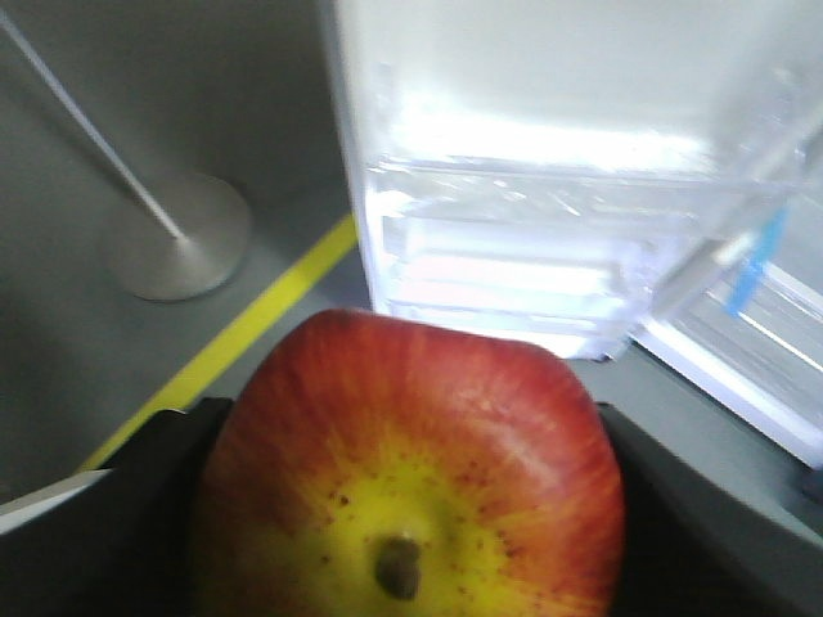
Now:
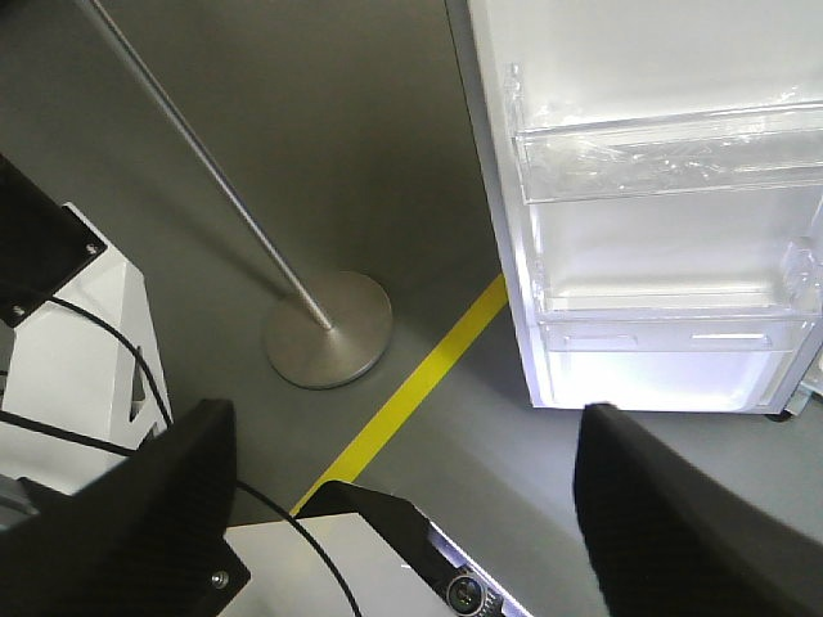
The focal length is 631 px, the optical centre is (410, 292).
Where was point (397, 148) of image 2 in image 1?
[266, 32]
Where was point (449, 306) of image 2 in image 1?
[310, 224]
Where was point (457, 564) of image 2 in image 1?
hidden
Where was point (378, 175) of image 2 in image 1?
[242, 62]
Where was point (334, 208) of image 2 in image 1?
[189, 95]
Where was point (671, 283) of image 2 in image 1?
[520, 260]
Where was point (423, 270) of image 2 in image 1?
[285, 181]
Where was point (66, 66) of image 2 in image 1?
out of view
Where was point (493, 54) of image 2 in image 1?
[350, 57]
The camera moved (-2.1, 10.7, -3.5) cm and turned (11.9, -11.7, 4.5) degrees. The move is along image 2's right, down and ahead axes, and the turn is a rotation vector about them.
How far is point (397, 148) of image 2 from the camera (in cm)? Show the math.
Same point in image 1: (266, 32)
Lens distortion: small
Without the rotation = (266, 32) rotated by (-11.9, 11.7, -4.5) degrees = (389, 186)
Parallax in y = 186 - 148 = 38 px
Pixels from centre = 186 - 292 = -106 px
Depth = (focal length * move down - pixels from centre * move ahead) / parallax = (631 * 10.7 - (-106) * (-3.5)) / 38 = (6751.7 - 371) / 38 = 6380.7 / 38 = 167.9 cm
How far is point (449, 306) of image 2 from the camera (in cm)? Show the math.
Same point in image 1: (310, 224)
Lens distortion: small
Without the rotation = (310, 224) rotated by (-11.9, 11.7, -4.5) degrees = (440, 359)
Parallax in y = 359 - 306 = 53 px
Pixels from centre = 359 - 292 = 67 px
Depth = (focal length * move down - pixels from centre * move ahead) / parallax = (631 * 10.7 - 67 * (-3.5)) / 53 = (6751.7 - (-234.5)) / 53 = 6986.2 / 53 = 131.8 cm
